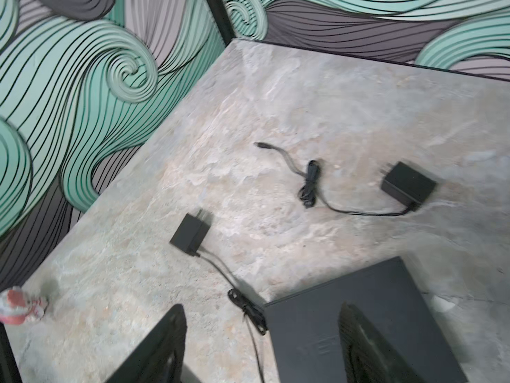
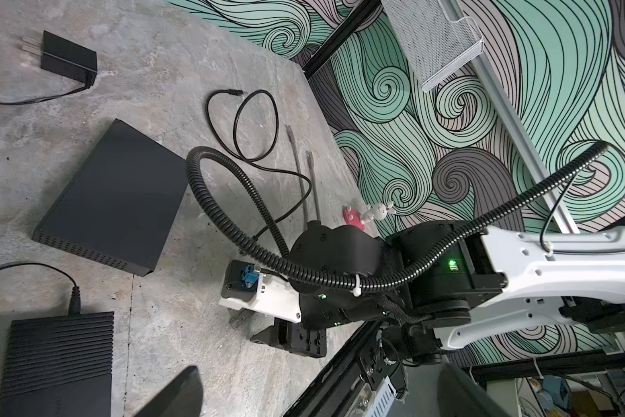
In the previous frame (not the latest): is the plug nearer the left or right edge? right
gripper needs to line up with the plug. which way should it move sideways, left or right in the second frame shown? left
